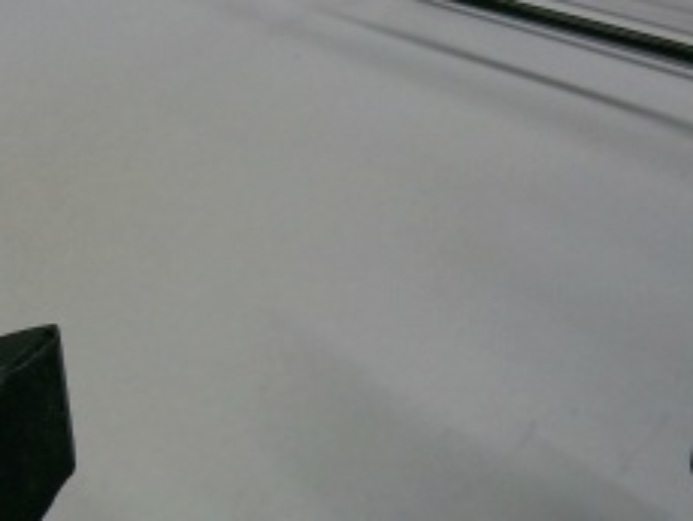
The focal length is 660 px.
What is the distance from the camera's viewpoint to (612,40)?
8.21 inches

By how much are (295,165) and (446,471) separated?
10.4 cm

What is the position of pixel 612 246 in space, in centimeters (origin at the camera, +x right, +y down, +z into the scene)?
(6.3, -0.3, 16.0)

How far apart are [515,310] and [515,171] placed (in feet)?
0.15

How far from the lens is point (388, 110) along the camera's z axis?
207 mm

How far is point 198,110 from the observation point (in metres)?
0.23

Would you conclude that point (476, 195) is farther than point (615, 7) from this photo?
No

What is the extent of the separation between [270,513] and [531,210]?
0.322ft

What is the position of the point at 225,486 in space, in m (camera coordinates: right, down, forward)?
(-0.026, 0.049, 0.138)

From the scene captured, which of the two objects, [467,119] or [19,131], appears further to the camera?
[19,131]

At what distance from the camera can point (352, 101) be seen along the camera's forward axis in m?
0.21

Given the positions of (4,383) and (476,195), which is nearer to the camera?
(4,383)

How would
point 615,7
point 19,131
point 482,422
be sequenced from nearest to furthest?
point 482,422 < point 615,7 < point 19,131

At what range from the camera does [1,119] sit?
24.7 cm

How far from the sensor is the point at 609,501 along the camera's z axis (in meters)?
0.12

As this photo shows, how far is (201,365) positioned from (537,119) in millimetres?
116

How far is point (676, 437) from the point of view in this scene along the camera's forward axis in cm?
12.8

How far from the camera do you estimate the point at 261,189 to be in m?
0.20

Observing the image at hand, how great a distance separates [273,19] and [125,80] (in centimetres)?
6.0

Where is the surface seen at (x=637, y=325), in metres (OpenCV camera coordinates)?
(0.063, 0.014, 0.145)

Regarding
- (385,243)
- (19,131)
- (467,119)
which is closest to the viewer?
(385,243)

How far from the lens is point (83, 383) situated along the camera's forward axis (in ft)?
0.53

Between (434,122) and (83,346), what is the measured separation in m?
0.12
